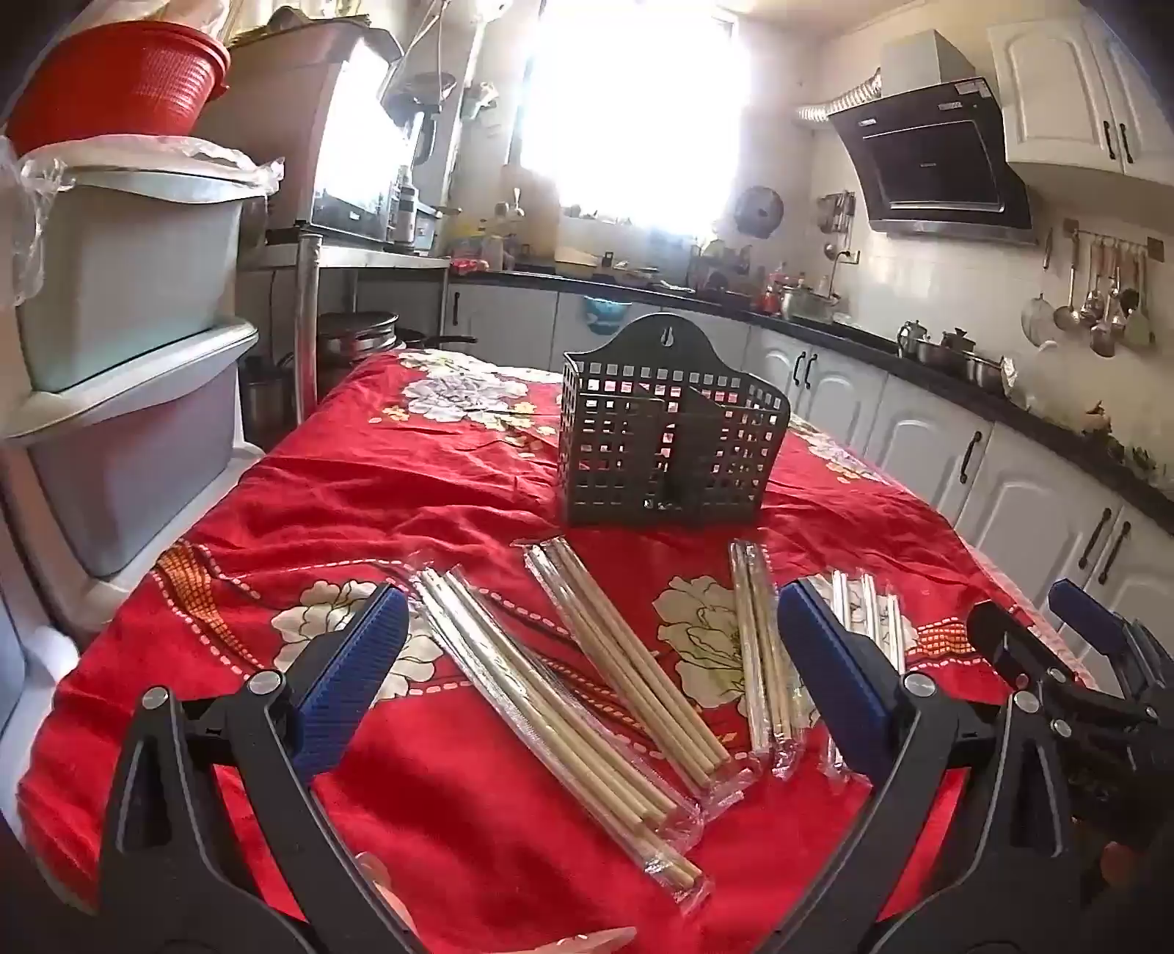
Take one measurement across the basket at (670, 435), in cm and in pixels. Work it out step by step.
Actual size ~ 17.3 cm
Edge pixels: (674, 315), (674, 522)
Size in pixels = 522 - 315 = 207 px
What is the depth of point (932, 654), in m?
0.226
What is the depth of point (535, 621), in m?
0.242
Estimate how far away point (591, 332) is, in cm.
167.0
